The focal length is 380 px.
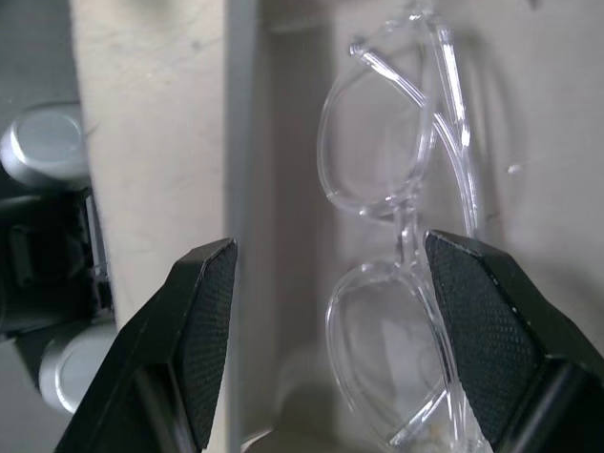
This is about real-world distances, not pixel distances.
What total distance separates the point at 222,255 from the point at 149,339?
0.102ft

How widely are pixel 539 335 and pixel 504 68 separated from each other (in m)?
0.085

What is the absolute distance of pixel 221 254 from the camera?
90 millimetres

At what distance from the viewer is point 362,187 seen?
130 millimetres

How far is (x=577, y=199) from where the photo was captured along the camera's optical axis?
0.348 feet

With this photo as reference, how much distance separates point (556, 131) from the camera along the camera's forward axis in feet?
0.356

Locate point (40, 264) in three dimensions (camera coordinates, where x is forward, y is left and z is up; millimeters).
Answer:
(360, 251, -37)

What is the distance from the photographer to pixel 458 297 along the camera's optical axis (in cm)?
8.5

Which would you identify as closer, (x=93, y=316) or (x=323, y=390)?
(x=323, y=390)

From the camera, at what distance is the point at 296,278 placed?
142 mm

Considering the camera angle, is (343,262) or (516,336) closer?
(516,336)

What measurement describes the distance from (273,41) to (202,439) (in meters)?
0.130

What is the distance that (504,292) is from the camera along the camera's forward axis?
2.72 inches

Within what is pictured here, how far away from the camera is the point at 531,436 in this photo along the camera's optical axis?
0.062 m

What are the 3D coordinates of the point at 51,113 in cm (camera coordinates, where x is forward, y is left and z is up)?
(38.3, 25.6, 11.6)

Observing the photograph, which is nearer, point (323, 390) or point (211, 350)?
point (211, 350)

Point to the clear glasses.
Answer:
[406,236]
